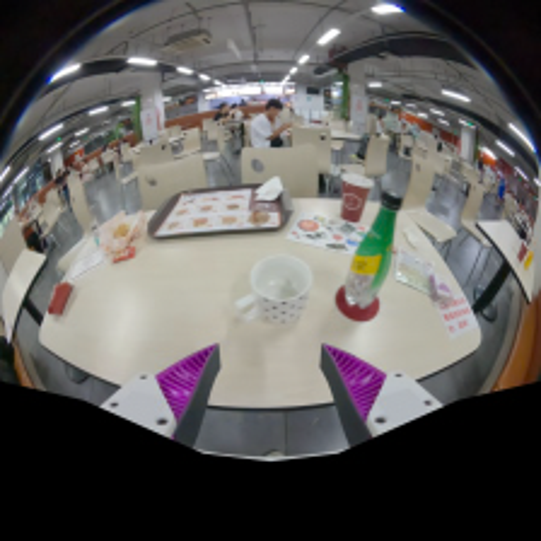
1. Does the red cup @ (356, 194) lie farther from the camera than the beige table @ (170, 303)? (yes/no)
yes
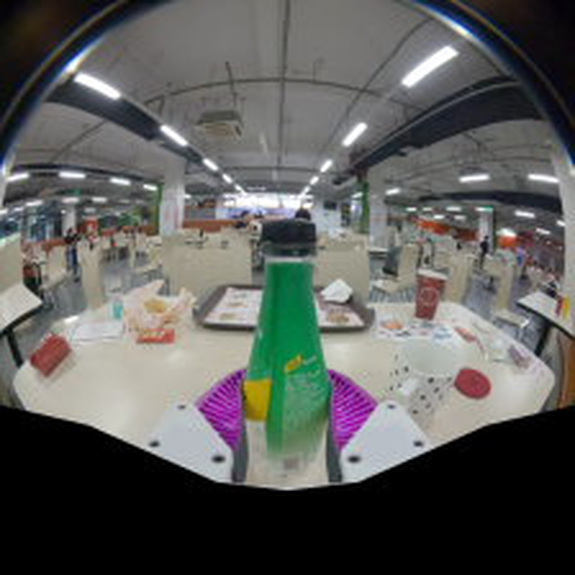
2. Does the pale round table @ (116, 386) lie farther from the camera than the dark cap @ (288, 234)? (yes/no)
yes
